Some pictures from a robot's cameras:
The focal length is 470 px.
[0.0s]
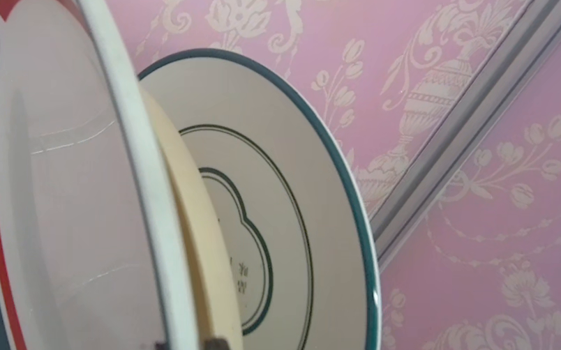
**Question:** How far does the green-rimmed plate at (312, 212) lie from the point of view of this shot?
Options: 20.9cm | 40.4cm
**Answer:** 20.9cm

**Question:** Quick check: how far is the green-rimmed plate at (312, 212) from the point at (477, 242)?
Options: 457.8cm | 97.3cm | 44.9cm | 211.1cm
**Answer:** 44.9cm

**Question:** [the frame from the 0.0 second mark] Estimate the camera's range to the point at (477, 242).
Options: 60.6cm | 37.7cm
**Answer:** 60.6cm

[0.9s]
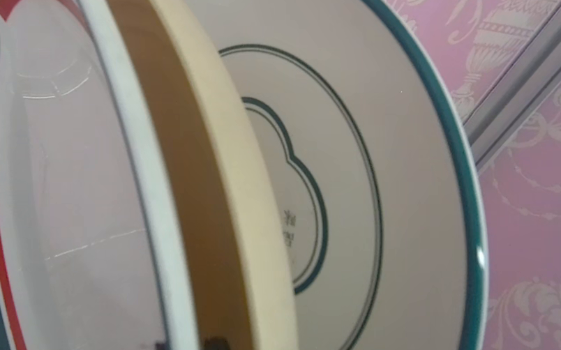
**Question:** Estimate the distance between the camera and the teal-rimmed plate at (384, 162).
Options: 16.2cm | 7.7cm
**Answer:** 16.2cm

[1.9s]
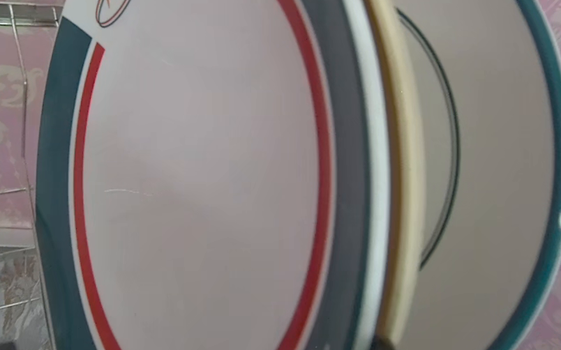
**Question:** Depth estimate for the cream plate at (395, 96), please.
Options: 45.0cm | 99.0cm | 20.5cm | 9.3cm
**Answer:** 9.3cm

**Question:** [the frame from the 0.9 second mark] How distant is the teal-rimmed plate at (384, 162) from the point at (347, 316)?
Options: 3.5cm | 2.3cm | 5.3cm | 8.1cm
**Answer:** 5.3cm

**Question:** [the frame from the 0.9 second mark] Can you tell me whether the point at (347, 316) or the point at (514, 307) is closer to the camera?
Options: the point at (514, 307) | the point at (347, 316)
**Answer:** the point at (347, 316)

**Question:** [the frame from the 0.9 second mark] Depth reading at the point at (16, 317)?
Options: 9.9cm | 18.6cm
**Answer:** 18.6cm

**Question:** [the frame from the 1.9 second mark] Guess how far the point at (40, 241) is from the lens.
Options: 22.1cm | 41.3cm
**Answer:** 22.1cm

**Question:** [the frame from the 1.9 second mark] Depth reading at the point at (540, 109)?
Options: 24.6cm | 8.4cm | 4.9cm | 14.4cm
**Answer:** 14.4cm

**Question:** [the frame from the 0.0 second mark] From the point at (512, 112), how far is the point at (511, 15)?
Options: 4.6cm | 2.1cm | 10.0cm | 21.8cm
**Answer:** 10.0cm

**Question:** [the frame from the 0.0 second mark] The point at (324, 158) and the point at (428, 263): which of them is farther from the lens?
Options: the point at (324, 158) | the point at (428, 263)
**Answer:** the point at (428, 263)

